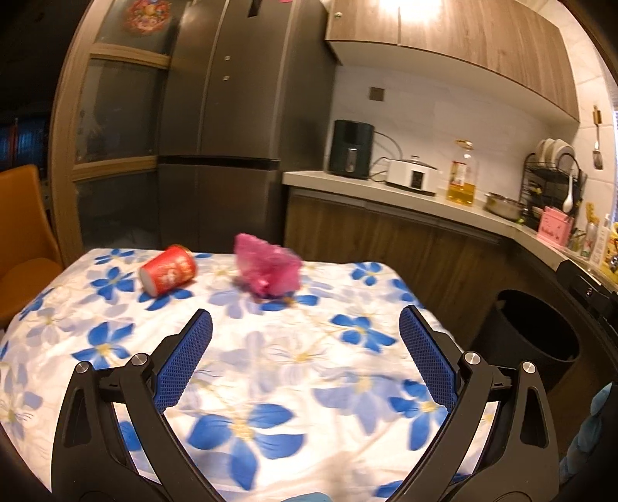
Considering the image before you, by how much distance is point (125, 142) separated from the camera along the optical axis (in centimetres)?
85.7

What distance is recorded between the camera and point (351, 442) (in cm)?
16.0

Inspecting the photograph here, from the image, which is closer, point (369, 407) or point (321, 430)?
point (321, 430)

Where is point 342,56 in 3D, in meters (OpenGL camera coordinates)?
(0.208, 1.095, -1.025)

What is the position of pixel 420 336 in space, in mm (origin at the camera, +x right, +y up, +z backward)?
(48, -38, -86)

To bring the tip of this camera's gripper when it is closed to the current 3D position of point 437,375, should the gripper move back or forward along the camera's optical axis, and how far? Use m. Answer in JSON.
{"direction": "back", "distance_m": 0.063}

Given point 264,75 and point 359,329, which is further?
point 264,75

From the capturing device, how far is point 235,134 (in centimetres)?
80.9

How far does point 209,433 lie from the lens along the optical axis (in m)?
0.15

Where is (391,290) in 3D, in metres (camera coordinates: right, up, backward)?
(0.175, -0.092, -0.460)

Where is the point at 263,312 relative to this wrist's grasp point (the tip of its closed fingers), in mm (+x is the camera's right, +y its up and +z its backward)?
(-63, -63, -201)

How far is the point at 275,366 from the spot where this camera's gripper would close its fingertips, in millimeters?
154

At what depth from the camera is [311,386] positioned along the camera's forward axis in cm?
22.0

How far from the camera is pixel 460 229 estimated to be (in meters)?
0.76

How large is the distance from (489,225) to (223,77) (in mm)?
1212

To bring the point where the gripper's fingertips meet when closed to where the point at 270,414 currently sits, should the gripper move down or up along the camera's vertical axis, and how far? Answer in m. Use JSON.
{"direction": "down", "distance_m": 0.127}

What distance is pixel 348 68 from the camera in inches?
45.62

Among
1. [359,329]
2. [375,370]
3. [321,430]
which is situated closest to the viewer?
[321,430]

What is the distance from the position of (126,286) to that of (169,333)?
151mm

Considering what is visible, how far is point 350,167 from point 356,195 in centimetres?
30.4

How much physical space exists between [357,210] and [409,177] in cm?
34.1

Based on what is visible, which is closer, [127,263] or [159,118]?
[127,263]

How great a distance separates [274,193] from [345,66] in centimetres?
103.9

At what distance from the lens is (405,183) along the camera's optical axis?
0.99 meters

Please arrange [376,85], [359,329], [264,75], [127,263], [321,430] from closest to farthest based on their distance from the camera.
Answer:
[321,430] → [359,329] → [127,263] → [264,75] → [376,85]

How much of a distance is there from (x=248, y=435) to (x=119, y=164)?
1.24 metres

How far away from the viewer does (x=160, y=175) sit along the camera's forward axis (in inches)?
40.48
